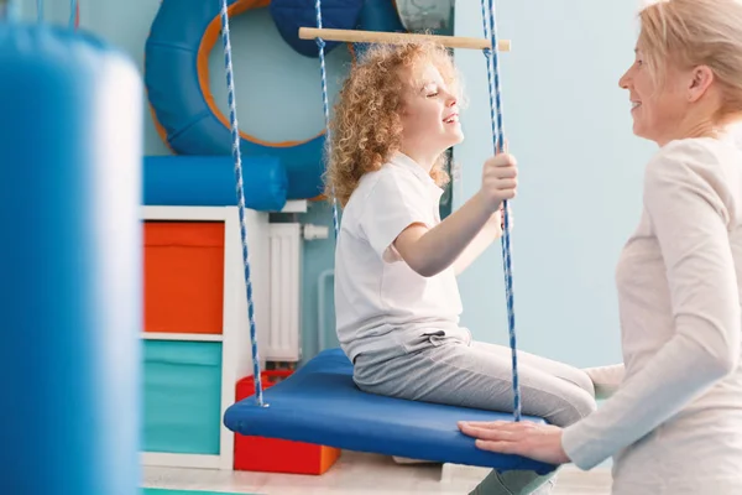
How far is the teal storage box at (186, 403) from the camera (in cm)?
274.6
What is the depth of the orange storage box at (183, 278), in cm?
275.6
